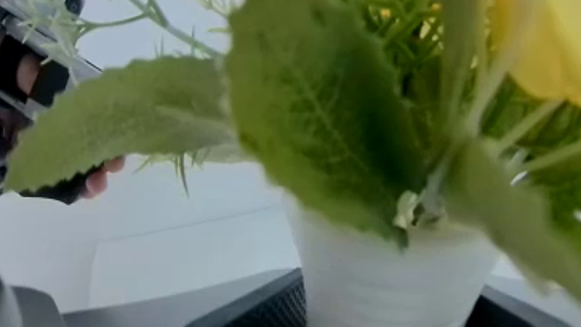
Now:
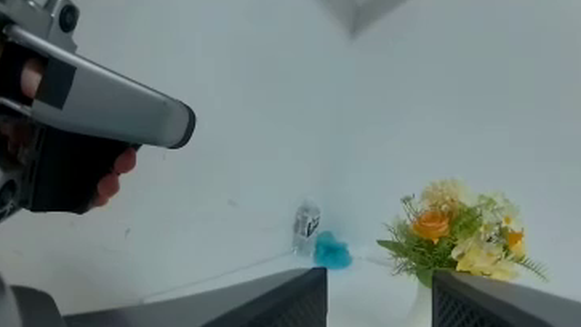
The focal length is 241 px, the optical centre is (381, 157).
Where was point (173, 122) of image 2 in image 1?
moved
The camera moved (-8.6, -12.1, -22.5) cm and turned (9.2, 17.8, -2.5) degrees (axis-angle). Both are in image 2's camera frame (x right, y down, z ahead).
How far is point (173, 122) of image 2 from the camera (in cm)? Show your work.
Same point in image 1: it moved, so can't triangulate
Estimated depth ≈ 9.8 cm
